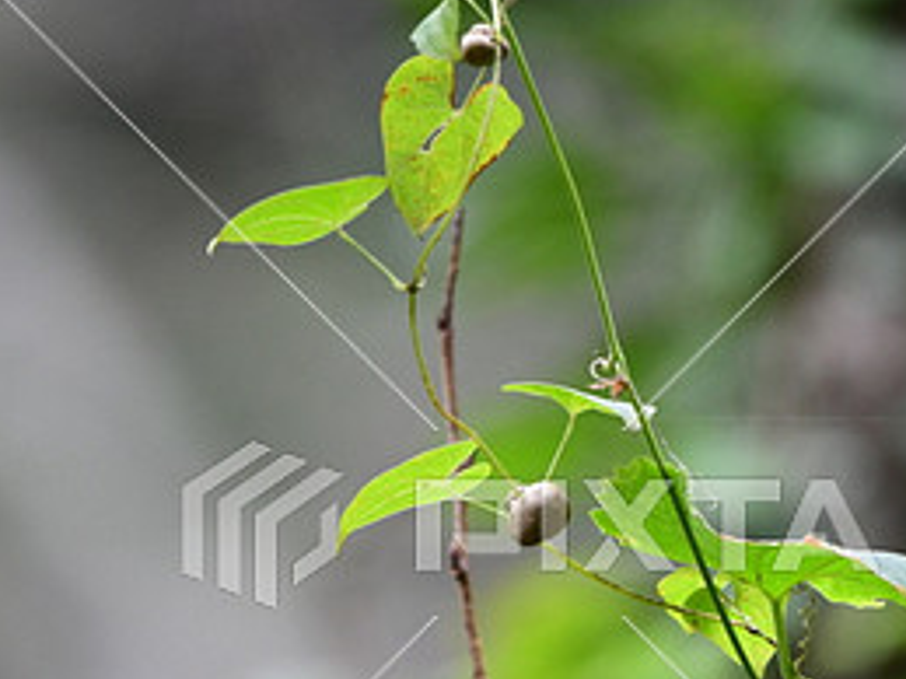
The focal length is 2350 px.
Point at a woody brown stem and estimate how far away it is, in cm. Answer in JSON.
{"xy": [480, 666], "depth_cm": 65.6}
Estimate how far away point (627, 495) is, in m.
0.60
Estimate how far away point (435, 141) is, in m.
0.64
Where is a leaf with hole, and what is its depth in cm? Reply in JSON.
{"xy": [809, 565], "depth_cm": 59.6}
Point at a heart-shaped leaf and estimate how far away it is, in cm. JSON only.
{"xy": [439, 138], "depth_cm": 63.8}
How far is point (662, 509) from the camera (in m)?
0.60
